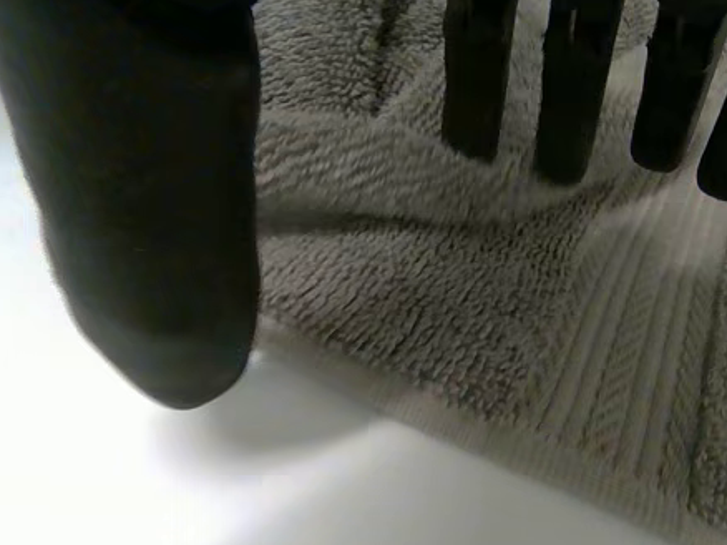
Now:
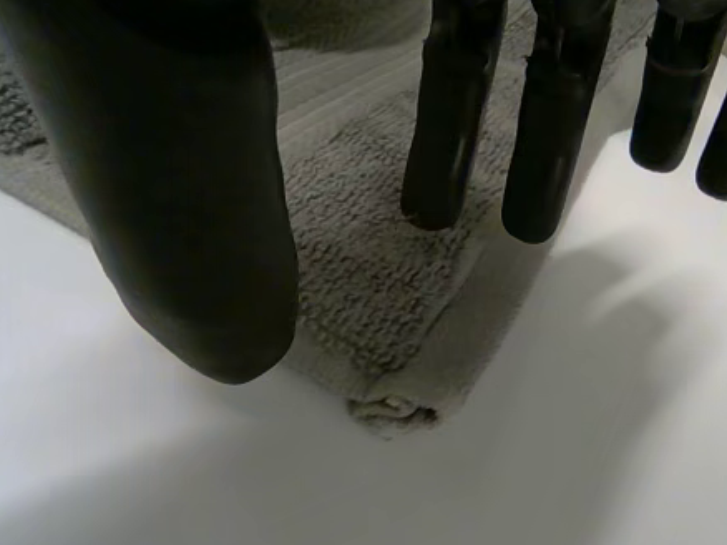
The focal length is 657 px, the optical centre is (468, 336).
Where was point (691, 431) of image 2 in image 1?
out of view
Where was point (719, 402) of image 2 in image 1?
out of view
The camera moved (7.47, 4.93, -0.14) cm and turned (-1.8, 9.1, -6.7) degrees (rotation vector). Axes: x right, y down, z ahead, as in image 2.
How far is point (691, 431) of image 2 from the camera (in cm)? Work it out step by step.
In image 1: out of view, so can't triangulate
Estimated depth ≈ 16.6 cm
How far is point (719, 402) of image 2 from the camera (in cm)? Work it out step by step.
In image 1: out of view, so can't triangulate
Estimated depth ≈ 17.9 cm
